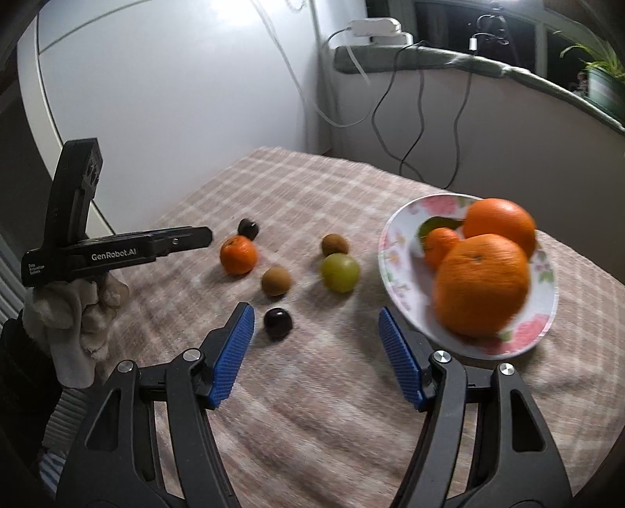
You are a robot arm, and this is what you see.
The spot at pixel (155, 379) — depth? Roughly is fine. Approximately 6 cm
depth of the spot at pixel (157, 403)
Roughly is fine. Approximately 14 cm
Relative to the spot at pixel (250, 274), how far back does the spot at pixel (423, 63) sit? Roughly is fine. Approximately 13 cm
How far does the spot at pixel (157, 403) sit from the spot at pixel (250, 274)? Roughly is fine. Approximately 16 cm
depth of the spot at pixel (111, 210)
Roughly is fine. Approximately 29 cm
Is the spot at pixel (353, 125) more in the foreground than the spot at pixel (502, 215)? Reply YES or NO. NO
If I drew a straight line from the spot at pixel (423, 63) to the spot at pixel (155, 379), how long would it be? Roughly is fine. Approximately 61 cm
